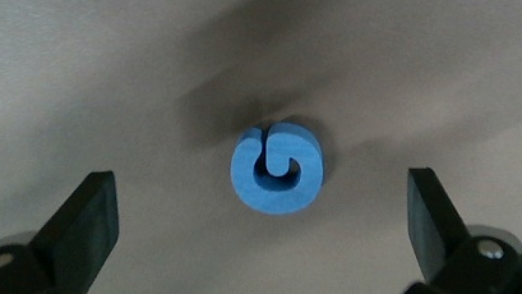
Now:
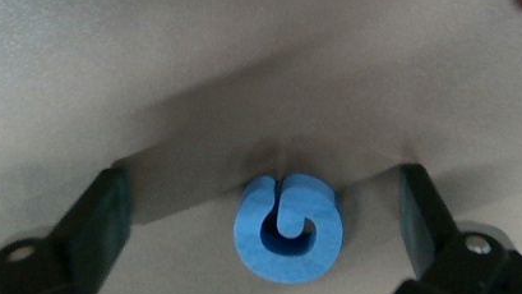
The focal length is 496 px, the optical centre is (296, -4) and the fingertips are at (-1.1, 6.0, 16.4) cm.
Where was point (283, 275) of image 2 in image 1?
[277, 207]
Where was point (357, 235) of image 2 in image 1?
[337, 169]
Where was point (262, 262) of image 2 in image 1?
[257, 198]
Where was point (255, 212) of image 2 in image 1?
[246, 158]
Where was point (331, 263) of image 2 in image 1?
[315, 194]
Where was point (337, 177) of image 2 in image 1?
[316, 121]
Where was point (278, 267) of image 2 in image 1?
[272, 201]
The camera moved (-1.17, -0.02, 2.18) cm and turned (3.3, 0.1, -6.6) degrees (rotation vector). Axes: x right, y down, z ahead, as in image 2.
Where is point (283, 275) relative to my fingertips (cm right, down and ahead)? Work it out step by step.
Same point in image 1: (277, 207)
Lens distortion: small
Corrected for the turn = (277, 207) rotated by (-3.3, -0.1, 6.6) degrees = (249, 238)
Shift in y = 238 - 275 = -37 px
Pixels from centre = 238 - (-4) = 242 px
Depth = (focal length * move down - pixels from centre * move ahead) / shift = (496 * (-0.02) - 242 * 2.18) / (-37) = (-9.92 - 527.56) / (-37) = -537.48 / (-37) = 14.5 cm
Right of the camera = (x - centre x) * depth / focal length = (283 - 296) * 14.5 / 496 = -0.4 cm
Down from the camera = (y - centre y) * depth / focal length = (275 - (-4)) * 14.5 / 496 = 8.2 cm
Offset = (right, down, depth) - fingertips = (-0.4, 8.2, 14.5) - (-1.1, 6.0, 16.4) = (0.7, 2.2, -1.9) cm
Between the fingers? no
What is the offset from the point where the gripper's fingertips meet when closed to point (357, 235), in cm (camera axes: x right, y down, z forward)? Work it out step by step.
Same point in image 1: (337, 169)
Lens distortion: small
Corrected for the turn = (337, 169) rotated by (-3.3, -0.1, 6.6) degrees = (315, 205)
Shift in x = 315 - 357 = -42 px
Pixels from centre = 315 - 296 = 19 px
Depth = (focal length * move right - pixels from centre * move ahead) / shift = (496 * (-1.17) - 19 * 2.18) / (-42) = (-580.32 - 41.42) / (-42) = -621.74 / (-42) = 14.8 cm
Right of the camera = (x - centre x) * depth / focal length = (357 - 296) * 14.8 / 496 = 1.8 cm
Down from the camera = (y - centre y) * depth / focal length = (235 - (-4)) * 14.8 / 496 = 7.1 cm
Offset = (right, down, depth) - fingertips = (1.8, 7.1, 14.8) - (-1.1, 6.0, 16.4) = (2.9, 1.1, -1.6) cm
Between the fingers? maybe
